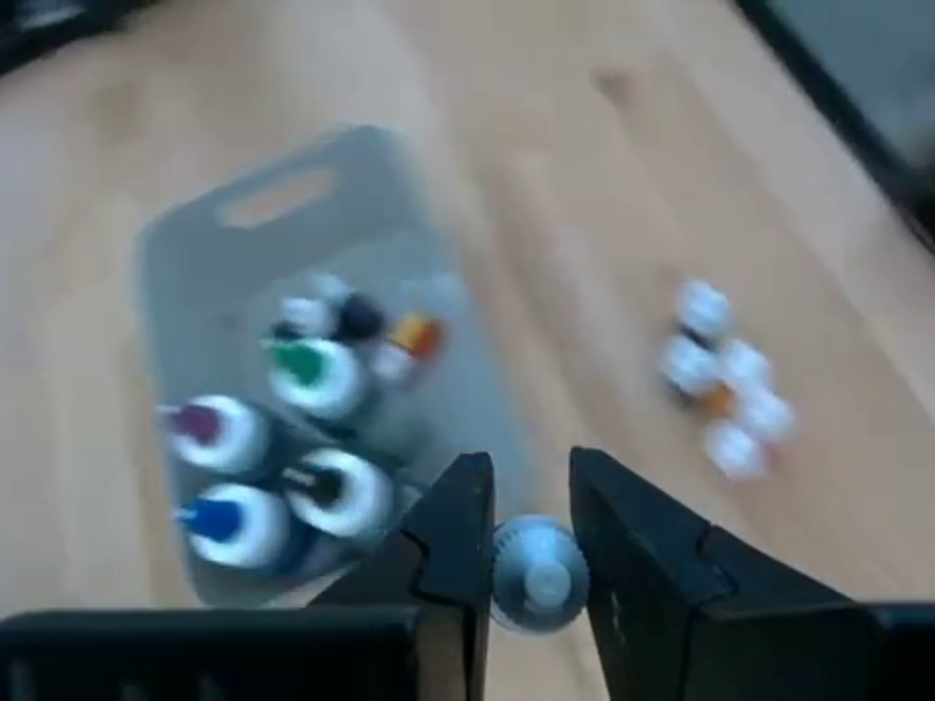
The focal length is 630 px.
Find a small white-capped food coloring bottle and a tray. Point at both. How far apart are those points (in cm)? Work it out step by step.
Small white-capped food coloring bottle: pixel (534, 571), depth ≈ 8.7 cm
Tray: pixel (228, 232), depth ≈ 31.2 cm
Offset across the image ≈ 15.6 cm
Depth offset = 31.2 - 8.7 = 22.5 cm
Total distance = sqrt(offset across the image^2 + depth offset^2) = sqrt(15.6^2 + 22.5^2) = 27.4 cm
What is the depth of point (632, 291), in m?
0.320
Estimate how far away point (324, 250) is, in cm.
34.3
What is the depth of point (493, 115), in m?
0.377
